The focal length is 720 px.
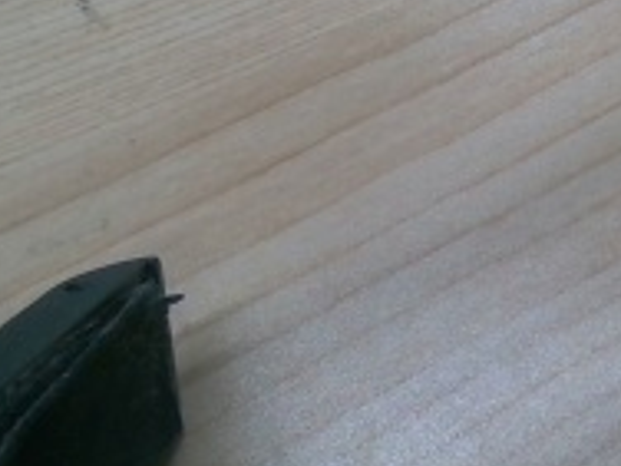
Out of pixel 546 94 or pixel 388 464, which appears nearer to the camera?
pixel 388 464

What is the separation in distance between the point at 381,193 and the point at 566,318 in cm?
3.4

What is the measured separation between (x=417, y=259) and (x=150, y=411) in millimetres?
43

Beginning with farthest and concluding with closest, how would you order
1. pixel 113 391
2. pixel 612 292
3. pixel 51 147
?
pixel 51 147, pixel 612 292, pixel 113 391

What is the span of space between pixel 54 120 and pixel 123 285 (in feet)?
0.19

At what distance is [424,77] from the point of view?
120 millimetres

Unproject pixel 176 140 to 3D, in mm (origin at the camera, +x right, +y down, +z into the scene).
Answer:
(-21, -15, 122)

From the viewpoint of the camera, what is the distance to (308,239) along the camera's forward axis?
109 mm

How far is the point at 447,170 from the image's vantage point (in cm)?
11.1

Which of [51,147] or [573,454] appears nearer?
[573,454]

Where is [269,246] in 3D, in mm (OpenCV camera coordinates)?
(-6, 2, 110)

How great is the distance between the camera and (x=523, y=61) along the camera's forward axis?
0.389 ft

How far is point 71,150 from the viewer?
0.12m

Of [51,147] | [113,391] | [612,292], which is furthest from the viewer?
[51,147]

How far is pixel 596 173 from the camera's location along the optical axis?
0.349 ft

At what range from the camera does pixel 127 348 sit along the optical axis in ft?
0.26

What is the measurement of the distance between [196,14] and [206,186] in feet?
0.12

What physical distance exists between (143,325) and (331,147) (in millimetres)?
47

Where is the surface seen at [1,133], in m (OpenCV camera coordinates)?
(-0.050, -0.016, 0.128)

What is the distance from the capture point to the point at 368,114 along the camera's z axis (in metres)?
0.12

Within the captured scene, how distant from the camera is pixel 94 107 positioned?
5.02 inches

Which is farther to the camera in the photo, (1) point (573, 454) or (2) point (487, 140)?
(2) point (487, 140)

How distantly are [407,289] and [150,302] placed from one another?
0.04 meters
